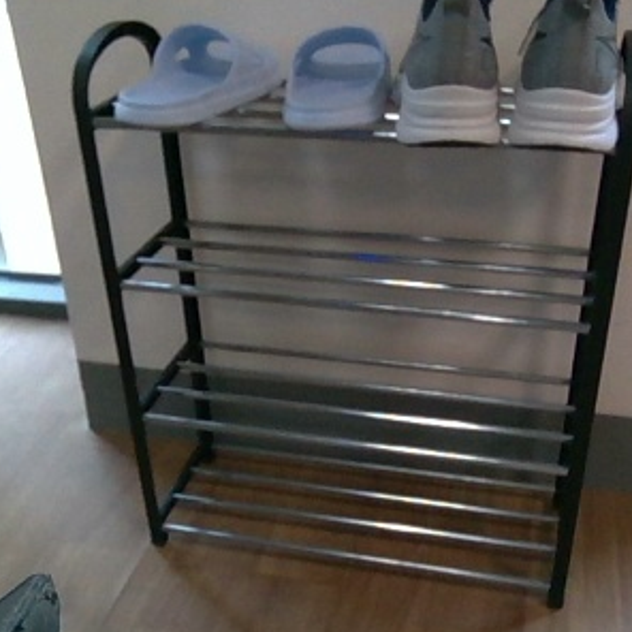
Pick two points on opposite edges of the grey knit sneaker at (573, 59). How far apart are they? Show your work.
Real size ~ 7.7 cm
Edge pixels: (523, 56), (618, 63)
Size in the image = sqrt((618 - 523)**2 + (63 - 56)**2) = 95 px
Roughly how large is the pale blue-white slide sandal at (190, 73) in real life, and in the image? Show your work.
Real size ~ 15.2 cm
Edge pixels: (115, 102), (261, 47)
Size in the image = sqrt((261 - 115)**2 + (102 - 47)**2) = 156 px
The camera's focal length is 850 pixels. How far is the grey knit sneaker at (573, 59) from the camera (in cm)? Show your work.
Distance from the camera = focal length * real size / size in the image = 850 * 7.7 / 95 = 68.9 cm
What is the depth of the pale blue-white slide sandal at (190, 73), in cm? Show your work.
Distance from the camera = focal length * real size / size in the image = 850 * 15.2 / 156 = 82.8 cm
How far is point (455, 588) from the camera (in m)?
1.009
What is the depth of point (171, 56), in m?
0.810
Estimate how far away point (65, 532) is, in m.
1.120
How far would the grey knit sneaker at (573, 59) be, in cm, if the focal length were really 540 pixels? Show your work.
Distance from the camera = focal length * real size / size in the image = 540 * 7.7 / 95 = 43.8 cm
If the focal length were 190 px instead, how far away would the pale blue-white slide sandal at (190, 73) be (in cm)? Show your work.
Distance from the camera = focal length * real size / size in the image = 190 * 15.2 / 156 = 18.5 cm
